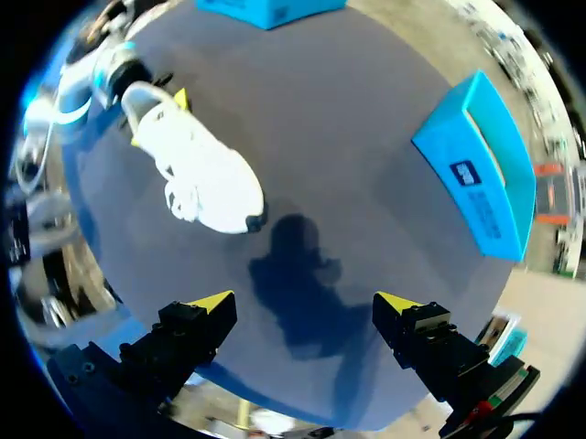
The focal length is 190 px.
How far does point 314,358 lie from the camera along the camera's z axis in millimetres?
298

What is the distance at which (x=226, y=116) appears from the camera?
0.265 meters

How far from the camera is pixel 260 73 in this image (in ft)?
0.876

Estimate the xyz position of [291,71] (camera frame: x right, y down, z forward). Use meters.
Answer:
(-0.026, -0.285, 0.274)

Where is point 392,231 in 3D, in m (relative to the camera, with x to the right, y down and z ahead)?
(0.149, 0.012, 0.307)

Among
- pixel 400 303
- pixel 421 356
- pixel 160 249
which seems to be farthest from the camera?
pixel 160 249

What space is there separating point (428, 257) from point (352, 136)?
26.8 centimetres

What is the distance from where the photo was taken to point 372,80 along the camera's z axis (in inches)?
11.61

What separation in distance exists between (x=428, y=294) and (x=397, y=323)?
13.23 inches

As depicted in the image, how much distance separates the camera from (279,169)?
0.919 feet

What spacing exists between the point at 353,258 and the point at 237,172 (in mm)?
215

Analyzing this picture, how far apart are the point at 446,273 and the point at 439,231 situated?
0.329 feet

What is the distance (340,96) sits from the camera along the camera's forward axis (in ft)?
0.944

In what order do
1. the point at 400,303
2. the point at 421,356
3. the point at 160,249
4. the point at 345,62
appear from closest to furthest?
the point at 421,356, the point at 400,303, the point at 160,249, the point at 345,62

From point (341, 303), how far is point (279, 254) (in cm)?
13.1

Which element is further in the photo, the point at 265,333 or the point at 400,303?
the point at 265,333

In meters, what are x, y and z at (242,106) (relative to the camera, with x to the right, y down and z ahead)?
(-0.107, -0.200, 0.267)

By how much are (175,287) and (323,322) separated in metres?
0.263

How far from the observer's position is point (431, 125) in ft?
0.848

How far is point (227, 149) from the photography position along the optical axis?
0.731ft

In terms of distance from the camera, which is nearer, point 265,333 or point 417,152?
point 265,333

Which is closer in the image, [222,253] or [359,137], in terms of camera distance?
[222,253]

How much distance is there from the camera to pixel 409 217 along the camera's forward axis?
0.311 metres
